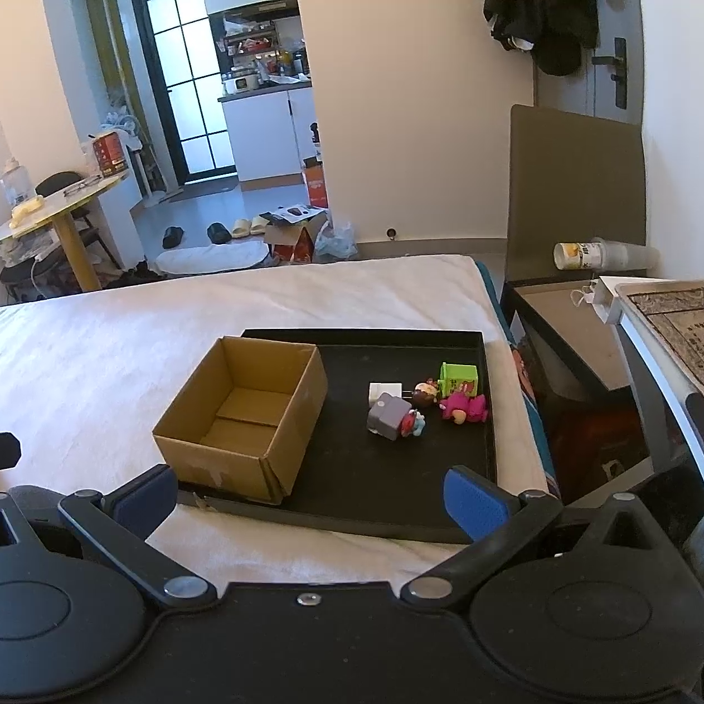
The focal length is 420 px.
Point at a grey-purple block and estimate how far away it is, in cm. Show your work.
Pixel: (386, 416)
Edges: (379, 434), (396, 397)
Apparent size = √((396 − 379)² + (434 − 397)²) = 41 px
True size ≈ 4.8 cm
Distance = focal length × true size ÷ apparent size = 420 × 4.8 ÷ 41 = 49.2 cm
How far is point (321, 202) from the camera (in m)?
2.107
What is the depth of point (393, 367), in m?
0.601
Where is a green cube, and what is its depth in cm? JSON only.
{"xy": [454, 375], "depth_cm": 50.4}
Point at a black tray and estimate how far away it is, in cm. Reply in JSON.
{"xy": [364, 484], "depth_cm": 46.0}
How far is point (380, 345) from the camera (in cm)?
63.5
